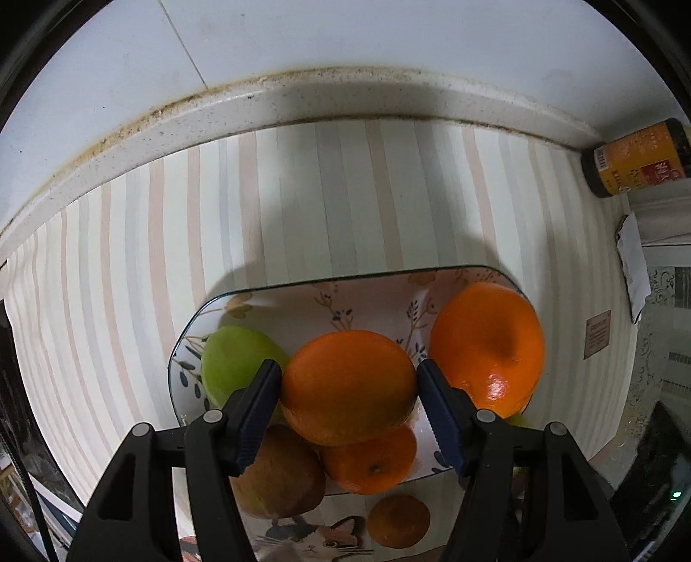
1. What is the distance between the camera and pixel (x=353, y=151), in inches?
6.8 inches
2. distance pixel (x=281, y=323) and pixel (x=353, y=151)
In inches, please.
5.1 inches
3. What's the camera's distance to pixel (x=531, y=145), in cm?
18.8 centimeters
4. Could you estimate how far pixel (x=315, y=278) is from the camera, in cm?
17.5 centimeters
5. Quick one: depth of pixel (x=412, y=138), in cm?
17.6 centimeters
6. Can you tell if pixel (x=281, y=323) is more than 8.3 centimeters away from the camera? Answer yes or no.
Yes
